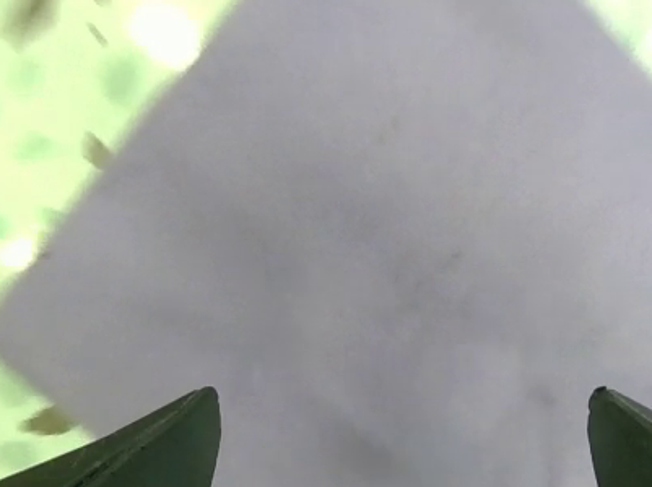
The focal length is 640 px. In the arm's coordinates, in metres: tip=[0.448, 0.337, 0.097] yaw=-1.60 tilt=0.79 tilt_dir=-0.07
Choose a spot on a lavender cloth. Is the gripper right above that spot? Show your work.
Lavender cloth: at (415, 216)
Spot straight below the gripper: (395, 354)
Error right in the picture ≈ 0.007 m
Error up in the picture ≈ 0.050 m
Picture right, in the arm's axes = (cos(yaw), sin(yaw)) = (cos(-1.60), sin(-1.60)) = (-0.029, -1.000)
Picture up, in the arm's axes = (-sin(yaw), cos(yaw)) = (1.000, -0.029)
Move = error right × picture right + error up × picture up = 0.007 × (-0.029, -1.000) + 0.050 × (1.000, -0.029) = (0.050, -0.008) m
Target = tip + move = (0.448, 0.337) + (0.050, -0.008) = (0.498, 0.329) m
Length of the move = √(0.050² + (-0.008)²) = 0.051 m
Lined up (within 0.02 m)? 0.051 ≥ 0.02, so no
